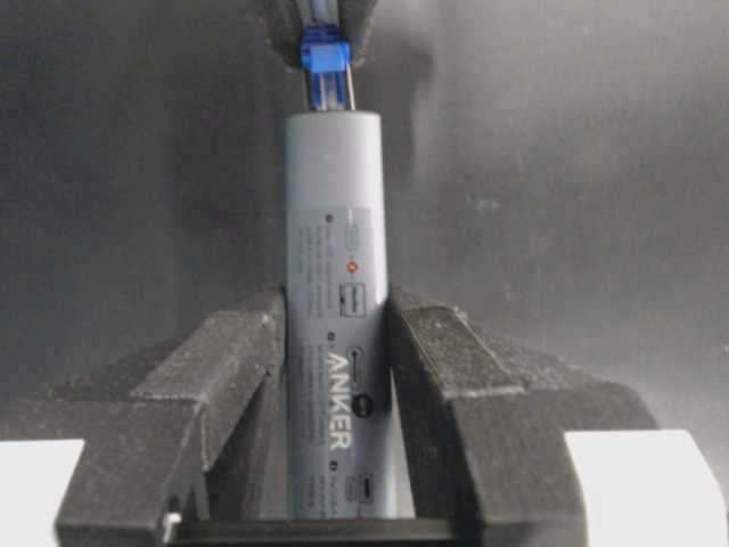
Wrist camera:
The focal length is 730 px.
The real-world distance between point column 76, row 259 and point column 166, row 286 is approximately 0.03 m.
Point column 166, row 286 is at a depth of 0.24 m.
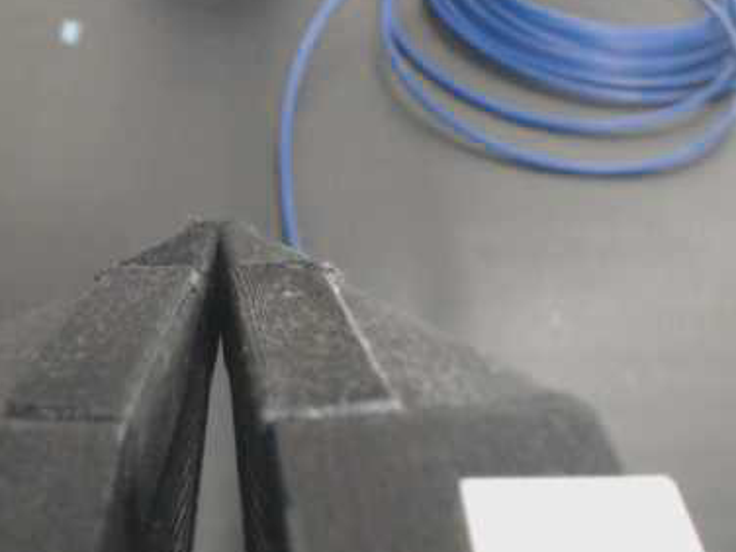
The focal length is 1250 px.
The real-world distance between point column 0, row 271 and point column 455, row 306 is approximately 0.15 m.
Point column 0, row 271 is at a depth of 0.40 m.
